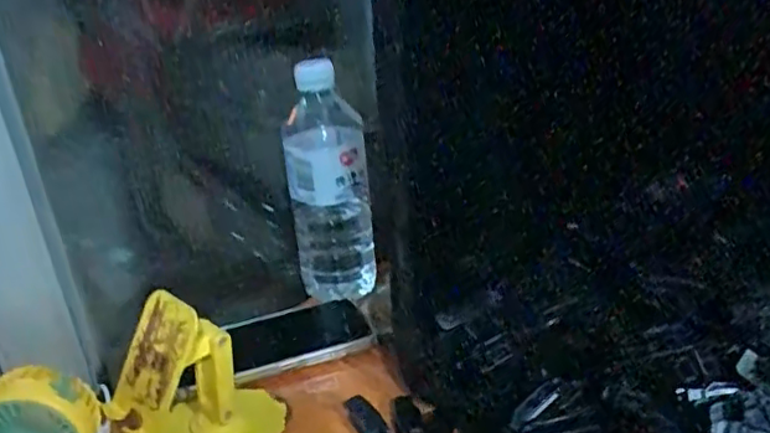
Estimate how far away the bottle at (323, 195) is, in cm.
61.9
